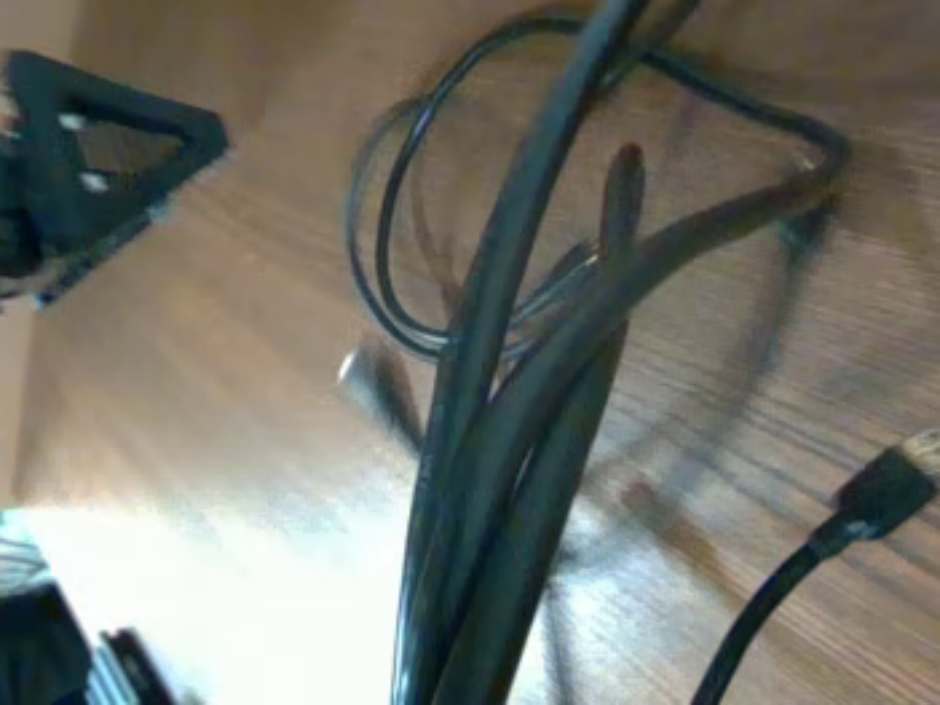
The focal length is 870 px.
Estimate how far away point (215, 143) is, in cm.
33.3
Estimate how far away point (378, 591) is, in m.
0.410
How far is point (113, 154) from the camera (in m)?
0.308
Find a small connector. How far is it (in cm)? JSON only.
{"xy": [893, 489], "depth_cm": 22.8}
